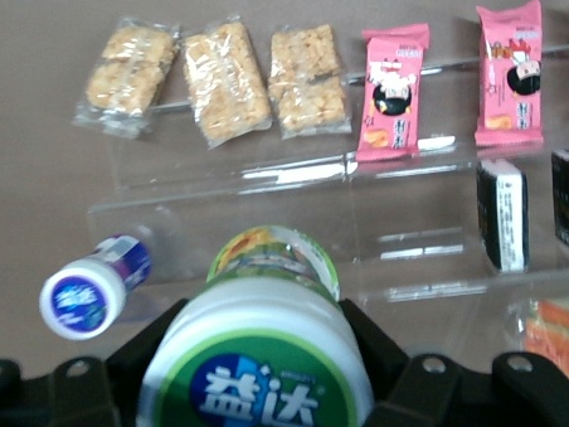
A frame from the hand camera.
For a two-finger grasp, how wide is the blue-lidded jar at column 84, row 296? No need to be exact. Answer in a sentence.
The span of the blue-lidded jar at column 84, row 296 from edge to edge is 51 mm.

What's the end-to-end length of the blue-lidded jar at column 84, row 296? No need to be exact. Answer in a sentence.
Measured end to end, the blue-lidded jar at column 84, row 296 is approximately 95 mm.

